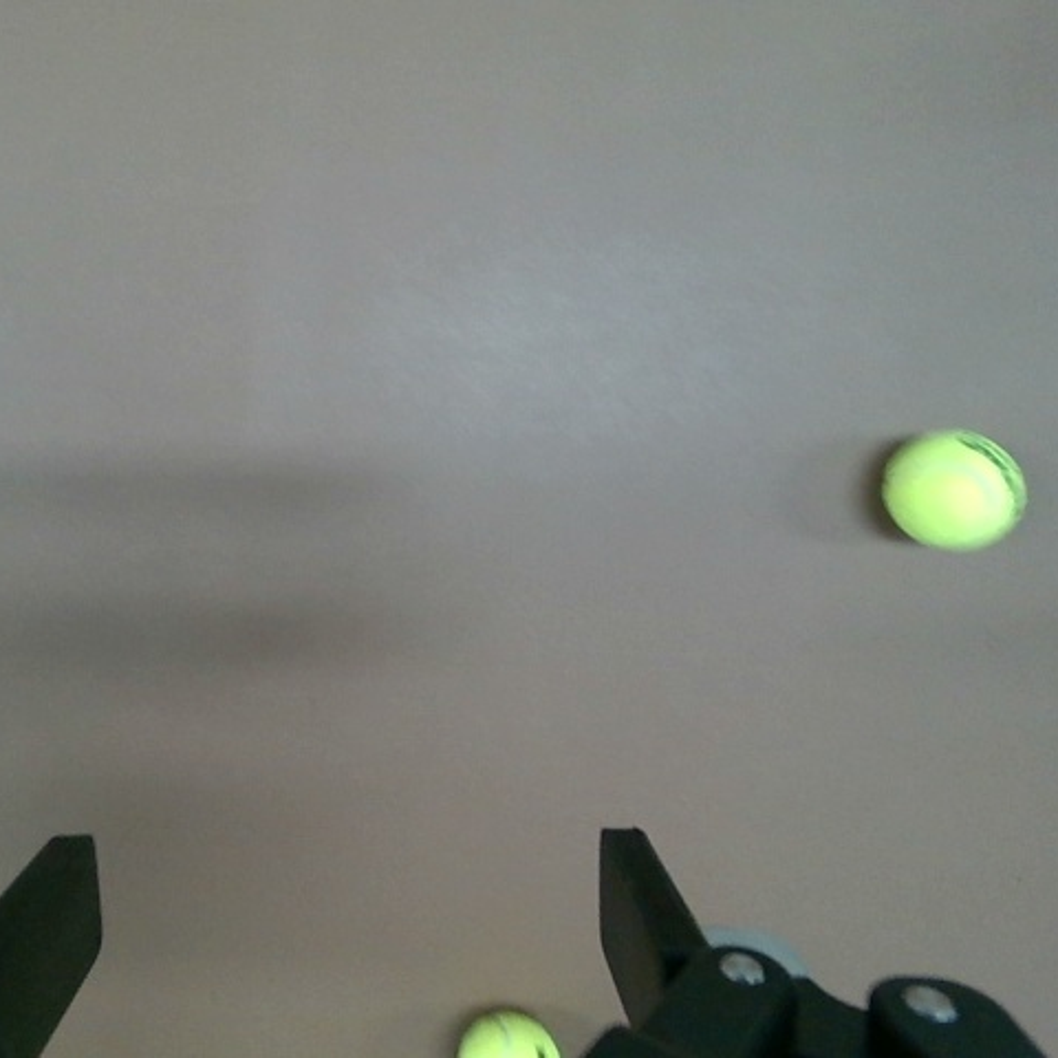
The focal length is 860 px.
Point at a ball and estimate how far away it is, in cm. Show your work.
Position in the image: (953, 486)
Opposite edges: (954, 430), (954, 549)
Size in pixels = 549 - 430 = 119 px
Physical size ≈ 6.7 cm
Distance = focal length * physical size / size in pixels = 860 * 6.7 / 119 = 48.4 cm
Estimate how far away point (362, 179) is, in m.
0.497
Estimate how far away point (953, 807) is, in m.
0.556
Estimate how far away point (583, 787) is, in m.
0.556
